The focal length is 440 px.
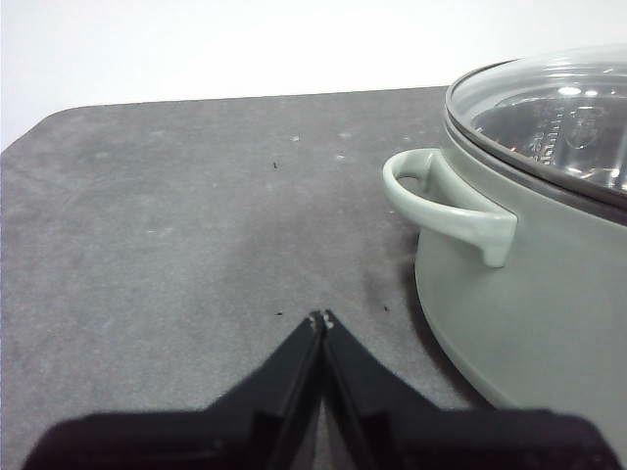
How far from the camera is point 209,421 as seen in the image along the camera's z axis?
0.183ft

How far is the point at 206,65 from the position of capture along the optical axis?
718 mm

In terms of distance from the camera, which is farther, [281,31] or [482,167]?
[281,31]

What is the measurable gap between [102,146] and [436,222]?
517 mm

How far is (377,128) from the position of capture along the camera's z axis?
59.6 cm

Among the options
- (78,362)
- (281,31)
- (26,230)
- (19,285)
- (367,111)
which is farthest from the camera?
(281,31)

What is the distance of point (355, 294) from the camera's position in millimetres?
321

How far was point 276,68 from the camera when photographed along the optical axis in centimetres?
73.2

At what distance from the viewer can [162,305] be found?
31.5 centimetres

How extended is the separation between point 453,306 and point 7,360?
0.271 meters

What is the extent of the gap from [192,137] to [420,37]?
16.16 inches

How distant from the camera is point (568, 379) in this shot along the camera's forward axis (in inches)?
7.16

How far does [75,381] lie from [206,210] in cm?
20.1

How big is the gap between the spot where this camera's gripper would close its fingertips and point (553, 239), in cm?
9.7

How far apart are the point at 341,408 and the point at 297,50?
714mm

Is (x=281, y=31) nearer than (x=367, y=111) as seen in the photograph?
No

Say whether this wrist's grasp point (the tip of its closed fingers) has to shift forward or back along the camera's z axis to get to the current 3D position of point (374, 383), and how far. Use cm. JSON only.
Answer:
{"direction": "back", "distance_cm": 4.5}

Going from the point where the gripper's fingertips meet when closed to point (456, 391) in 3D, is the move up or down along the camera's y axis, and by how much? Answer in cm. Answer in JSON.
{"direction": "down", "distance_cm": 6.0}

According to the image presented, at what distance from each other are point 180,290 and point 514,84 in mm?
269

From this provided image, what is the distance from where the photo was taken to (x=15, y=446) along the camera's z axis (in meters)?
0.229

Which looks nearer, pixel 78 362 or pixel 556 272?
pixel 556 272

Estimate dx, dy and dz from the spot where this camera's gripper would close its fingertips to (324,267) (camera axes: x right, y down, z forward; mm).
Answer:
(3, -2, 215)

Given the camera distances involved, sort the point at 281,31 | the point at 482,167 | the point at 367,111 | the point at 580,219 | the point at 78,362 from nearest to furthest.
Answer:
the point at 580,219
the point at 482,167
the point at 78,362
the point at 367,111
the point at 281,31

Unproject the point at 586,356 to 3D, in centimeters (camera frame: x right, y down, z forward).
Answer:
(10.3, 4.7, 17.3)

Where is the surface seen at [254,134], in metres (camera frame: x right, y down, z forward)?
(-0.089, -0.135, 0.592)

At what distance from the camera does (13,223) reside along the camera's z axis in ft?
1.363

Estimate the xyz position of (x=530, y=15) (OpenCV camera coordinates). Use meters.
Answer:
(0.341, -0.359, 0.727)
